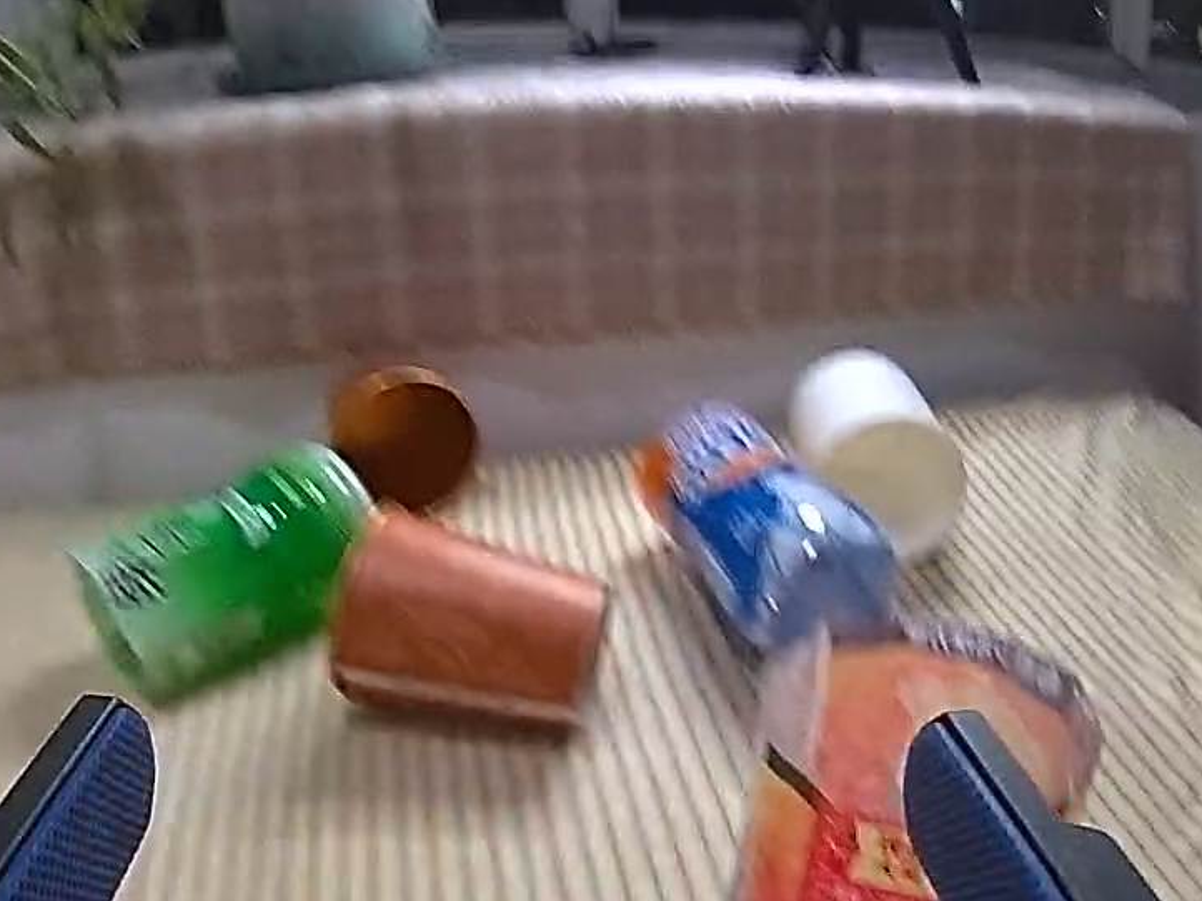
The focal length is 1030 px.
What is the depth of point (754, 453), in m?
0.41
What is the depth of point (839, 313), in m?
0.57
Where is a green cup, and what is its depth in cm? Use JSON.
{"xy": [232, 575], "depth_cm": 37.1}
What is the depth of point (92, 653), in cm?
39.3
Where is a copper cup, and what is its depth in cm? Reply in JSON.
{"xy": [445, 620], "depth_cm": 32.9}
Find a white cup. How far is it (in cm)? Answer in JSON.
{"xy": [869, 432], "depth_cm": 41.6}
